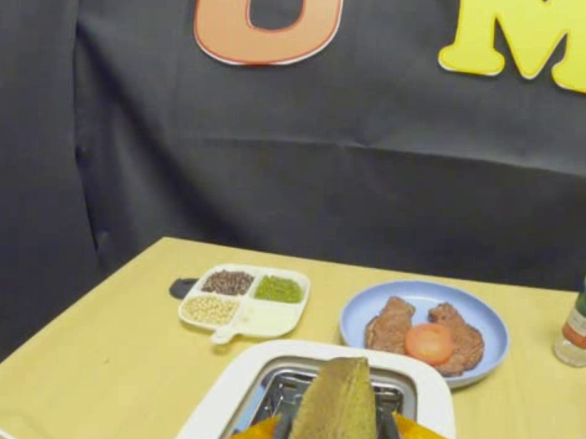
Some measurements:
camera range to the toaster at column 237, row 398 ... 7 inches
depth to point column 202, row 269 ... 25 inches
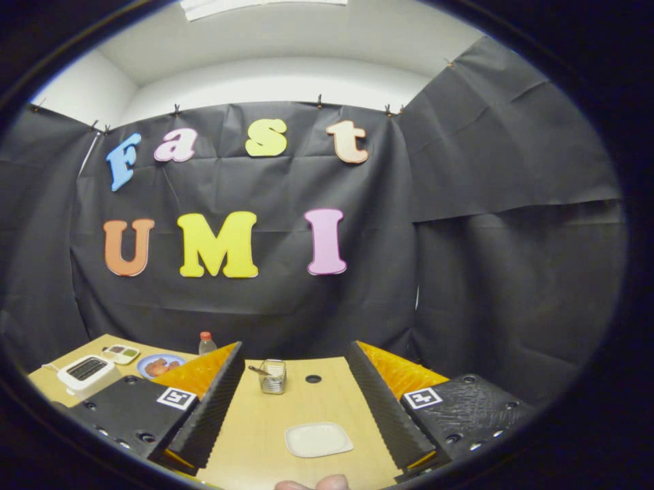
camera range to point column 308, row 103 ... 36 inches
depth to point column 383, row 249 ... 37 inches
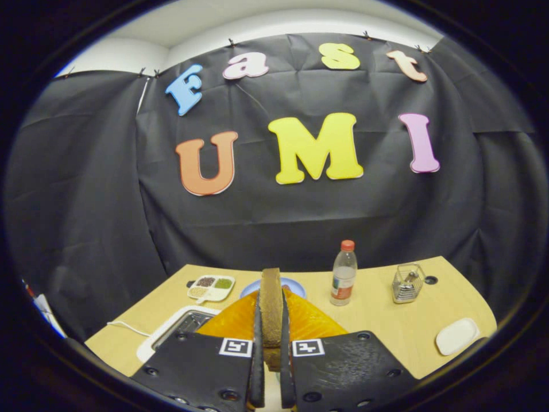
camera range to the blue plate at column 293, row 284 ... 22 inches
depth to point column 310, row 254 ... 31 inches
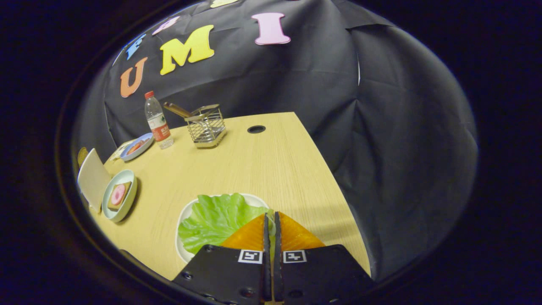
camera range to the wooden table at column 262, row 169 ... 10 inches
depth to the green lettuce leaf at column 211, row 218 ... 6 inches
